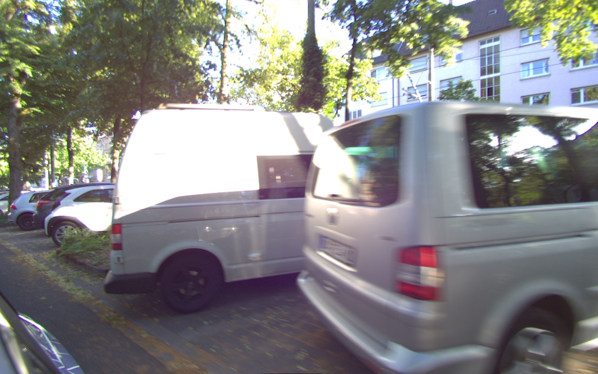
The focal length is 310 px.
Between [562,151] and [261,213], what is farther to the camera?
[261,213]

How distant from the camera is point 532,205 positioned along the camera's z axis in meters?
1.72

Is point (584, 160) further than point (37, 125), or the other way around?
point (37, 125)

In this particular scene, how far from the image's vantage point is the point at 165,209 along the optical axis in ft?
11.5

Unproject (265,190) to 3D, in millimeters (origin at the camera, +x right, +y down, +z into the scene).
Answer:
(-363, 58, 3952)

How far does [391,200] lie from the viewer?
1.68 meters

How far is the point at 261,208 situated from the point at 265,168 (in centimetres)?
49

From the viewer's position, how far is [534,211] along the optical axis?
1.73 m

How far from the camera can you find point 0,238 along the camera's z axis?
1018 cm

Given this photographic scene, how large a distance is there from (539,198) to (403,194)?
79cm

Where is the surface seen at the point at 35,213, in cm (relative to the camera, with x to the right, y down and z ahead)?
(-819, 86, 984)

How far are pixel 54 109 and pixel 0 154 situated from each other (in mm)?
23158

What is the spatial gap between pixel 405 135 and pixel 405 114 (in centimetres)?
13

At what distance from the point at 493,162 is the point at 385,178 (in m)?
0.59

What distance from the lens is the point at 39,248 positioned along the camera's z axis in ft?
26.2

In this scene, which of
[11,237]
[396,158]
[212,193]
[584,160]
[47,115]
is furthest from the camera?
[47,115]

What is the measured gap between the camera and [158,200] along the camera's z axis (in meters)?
3.53

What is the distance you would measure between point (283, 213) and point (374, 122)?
2098 millimetres

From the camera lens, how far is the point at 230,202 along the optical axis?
374 centimetres

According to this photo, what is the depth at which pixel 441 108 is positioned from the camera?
5.59ft

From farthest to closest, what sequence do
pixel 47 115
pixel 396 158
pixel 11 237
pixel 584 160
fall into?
pixel 47 115 → pixel 11 237 → pixel 584 160 → pixel 396 158

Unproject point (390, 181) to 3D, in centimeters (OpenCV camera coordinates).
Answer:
(56, -2, 181)

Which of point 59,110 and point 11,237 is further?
point 59,110
